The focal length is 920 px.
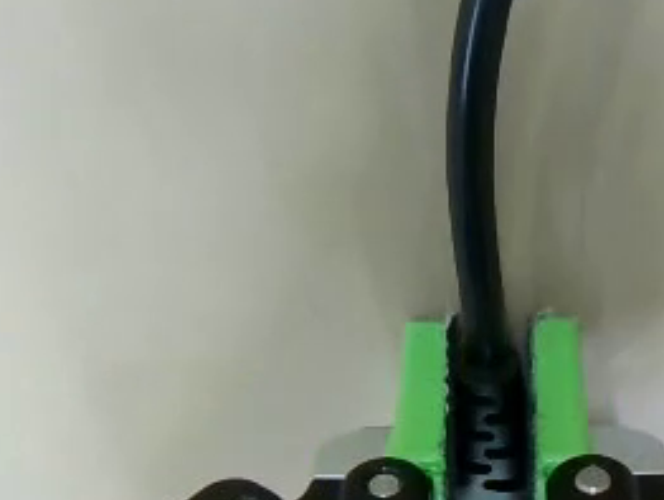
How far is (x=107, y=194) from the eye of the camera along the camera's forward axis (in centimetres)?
15.0

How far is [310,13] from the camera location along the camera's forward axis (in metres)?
0.14

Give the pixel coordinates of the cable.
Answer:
(490,82)

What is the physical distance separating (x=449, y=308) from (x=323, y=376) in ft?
0.09

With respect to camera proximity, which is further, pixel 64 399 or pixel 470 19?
pixel 64 399

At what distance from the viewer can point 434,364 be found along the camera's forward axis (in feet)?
0.44

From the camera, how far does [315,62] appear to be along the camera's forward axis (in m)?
0.14

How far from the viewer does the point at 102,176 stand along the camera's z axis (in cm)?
14.9

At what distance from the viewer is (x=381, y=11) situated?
13.4cm

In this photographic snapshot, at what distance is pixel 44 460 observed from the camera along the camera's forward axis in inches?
6.96

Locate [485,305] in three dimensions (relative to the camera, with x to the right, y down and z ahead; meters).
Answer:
(0.023, 0.009, 0.136)

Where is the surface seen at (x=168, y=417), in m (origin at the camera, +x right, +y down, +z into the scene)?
(-0.031, 0.032, 0.170)

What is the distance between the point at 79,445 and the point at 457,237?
0.290ft

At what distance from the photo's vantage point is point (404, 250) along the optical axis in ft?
0.50

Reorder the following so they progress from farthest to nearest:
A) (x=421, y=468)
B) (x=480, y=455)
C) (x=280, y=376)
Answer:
(x=280, y=376) → (x=480, y=455) → (x=421, y=468)

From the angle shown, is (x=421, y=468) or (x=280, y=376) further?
(x=280, y=376)

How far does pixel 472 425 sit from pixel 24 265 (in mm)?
82
